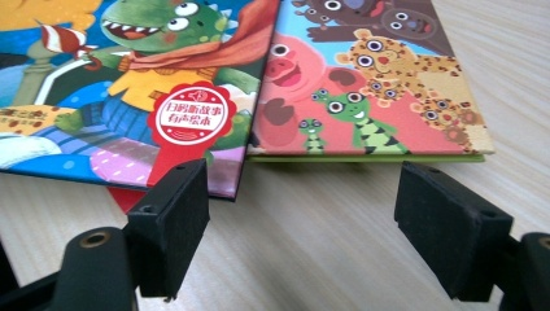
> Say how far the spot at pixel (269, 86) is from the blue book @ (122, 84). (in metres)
Looks like 0.064 m.
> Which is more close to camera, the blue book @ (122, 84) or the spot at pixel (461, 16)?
the blue book @ (122, 84)
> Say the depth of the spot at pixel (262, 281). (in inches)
Maybe 4.8 in.
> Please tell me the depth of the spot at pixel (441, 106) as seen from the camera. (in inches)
I'd estimate 5.0 in.
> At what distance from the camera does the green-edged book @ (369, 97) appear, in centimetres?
13.1 cm.
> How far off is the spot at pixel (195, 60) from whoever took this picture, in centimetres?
Roughly 12.9 cm.
